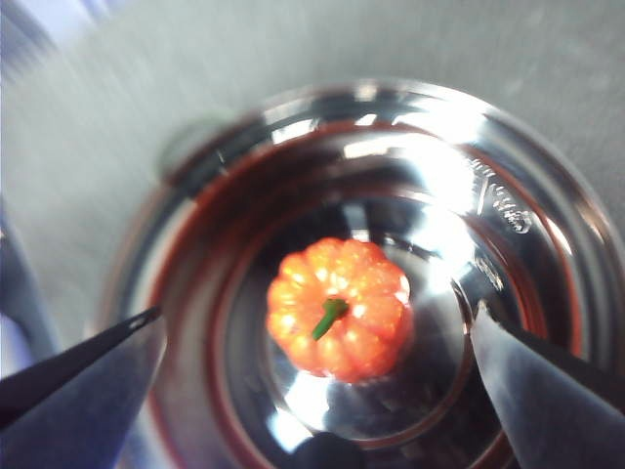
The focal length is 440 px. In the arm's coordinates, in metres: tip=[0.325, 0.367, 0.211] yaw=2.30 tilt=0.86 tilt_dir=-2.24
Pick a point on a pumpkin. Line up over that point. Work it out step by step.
Pumpkin: pixel (339, 308)
Where the gripper would land: (354, 372)
Error right in the image ≈ -0.005 m
Error up in the image ≈ 0.027 m
Image right, in the arm's axes = (cos(yaw), sin(yaw)) = (cos(2.30), sin(2.30)) = (-0.666, 0.746)
Image up, in the arm's axes = (-sin(yaw), cos(yaw)) = (-0.746, -0.666)
Move = error right · image right + error up · image up = -0.005 · (-0.666, 0.746) + 0.027 · (-0.746, -0.666) = (-0.017, -0.022) m
Goal = tip + move = (0.325, 0.367) + (-0.017, -0.022) = (0.308, 0.345) m
Distance to move = √((-0.017)² + (-0.022)²) = 0.028 m
Lined up before moving (within 0.02 m)? 0.028 ≥ 0.02, so no
